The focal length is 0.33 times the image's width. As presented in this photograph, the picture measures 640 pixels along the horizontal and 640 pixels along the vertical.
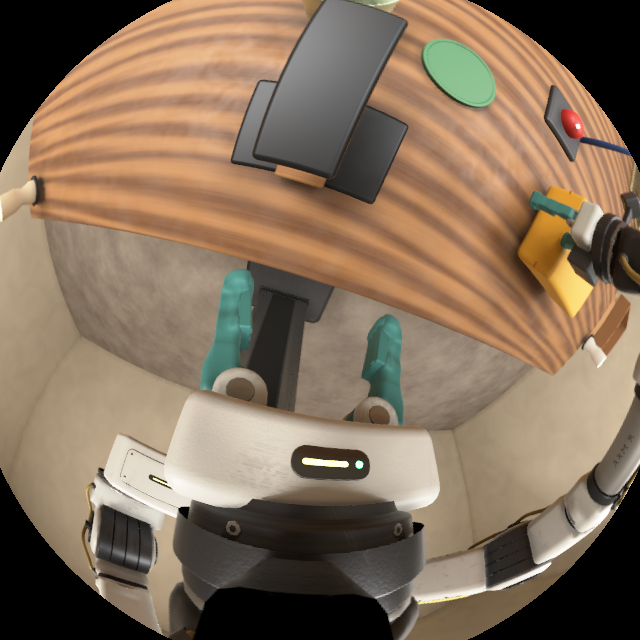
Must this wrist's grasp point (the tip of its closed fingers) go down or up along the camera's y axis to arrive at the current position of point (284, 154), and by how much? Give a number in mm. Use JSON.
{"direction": "up", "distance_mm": 116}

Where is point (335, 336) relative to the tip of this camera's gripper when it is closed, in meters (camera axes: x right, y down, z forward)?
(0.110, 0.122, 1.339)

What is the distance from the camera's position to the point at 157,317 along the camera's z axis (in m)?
1.401

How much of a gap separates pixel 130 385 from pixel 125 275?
146.1cm

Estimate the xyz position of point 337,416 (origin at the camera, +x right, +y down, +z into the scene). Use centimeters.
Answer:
(20.2, 111.5, 227.7)

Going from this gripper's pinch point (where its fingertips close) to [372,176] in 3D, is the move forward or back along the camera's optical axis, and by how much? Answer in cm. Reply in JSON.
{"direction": "forward", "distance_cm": 9.2}

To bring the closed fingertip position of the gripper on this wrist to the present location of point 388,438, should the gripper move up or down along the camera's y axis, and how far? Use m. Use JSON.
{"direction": "down", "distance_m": 0.040}

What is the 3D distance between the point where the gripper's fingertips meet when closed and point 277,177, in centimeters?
20.3

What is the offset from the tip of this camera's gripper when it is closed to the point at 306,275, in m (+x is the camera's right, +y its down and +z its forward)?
(-0.018, -0.058, 0.189)

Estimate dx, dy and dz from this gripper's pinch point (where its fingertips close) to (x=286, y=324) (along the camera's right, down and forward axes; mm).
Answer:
(-127, 25, 695)

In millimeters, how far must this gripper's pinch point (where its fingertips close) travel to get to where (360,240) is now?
191

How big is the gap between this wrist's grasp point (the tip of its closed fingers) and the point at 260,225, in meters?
0.200

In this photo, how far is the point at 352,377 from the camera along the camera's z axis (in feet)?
5.798

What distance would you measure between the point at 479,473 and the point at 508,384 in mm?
1427

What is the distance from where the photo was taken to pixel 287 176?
203 mm

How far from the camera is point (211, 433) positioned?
0.119 feet

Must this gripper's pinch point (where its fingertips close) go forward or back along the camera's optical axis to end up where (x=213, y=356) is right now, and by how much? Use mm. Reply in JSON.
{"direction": "back", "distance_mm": 55}

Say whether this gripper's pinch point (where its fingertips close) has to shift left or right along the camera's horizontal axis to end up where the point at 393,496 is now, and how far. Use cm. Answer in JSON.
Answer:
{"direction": "right", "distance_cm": 2.0}

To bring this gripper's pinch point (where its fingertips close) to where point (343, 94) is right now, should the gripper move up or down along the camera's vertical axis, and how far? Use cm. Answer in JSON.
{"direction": "up", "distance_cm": 15.2}

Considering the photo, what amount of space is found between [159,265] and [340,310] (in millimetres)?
1261
